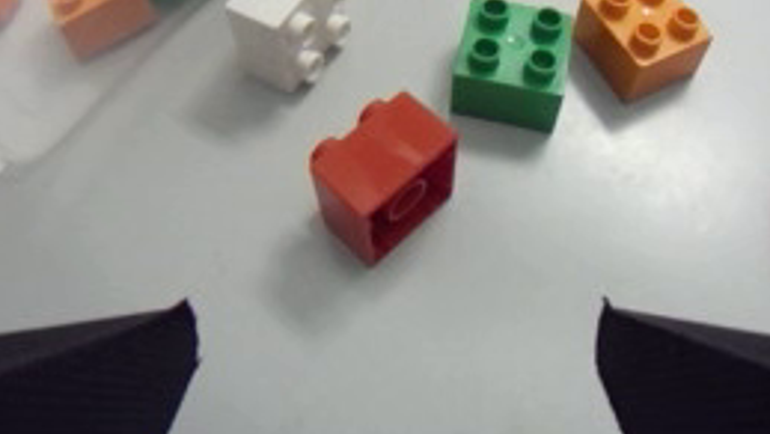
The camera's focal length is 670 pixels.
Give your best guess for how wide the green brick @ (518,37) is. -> 3.0 cm
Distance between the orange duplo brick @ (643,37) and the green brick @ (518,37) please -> 4.0 cm
